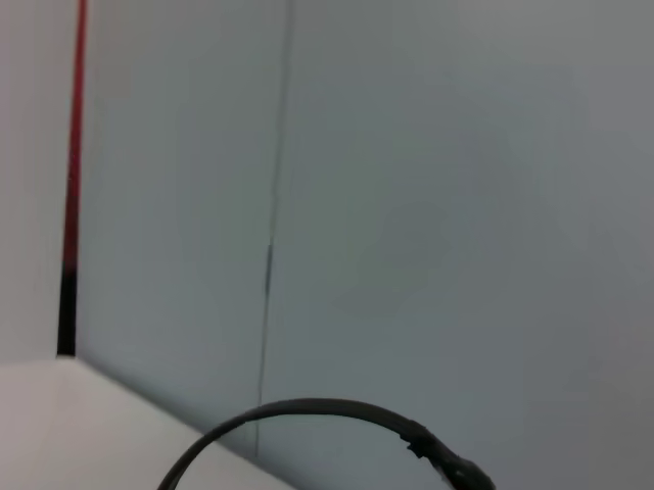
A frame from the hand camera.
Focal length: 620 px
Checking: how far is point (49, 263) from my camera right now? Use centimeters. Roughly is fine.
79 centimeters
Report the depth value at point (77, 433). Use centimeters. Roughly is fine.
61 centimeters
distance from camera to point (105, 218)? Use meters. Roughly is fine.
0.77 meters
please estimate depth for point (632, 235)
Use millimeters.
347 millimeters
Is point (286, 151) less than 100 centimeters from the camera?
yes
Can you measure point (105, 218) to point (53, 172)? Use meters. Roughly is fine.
0.09 meters
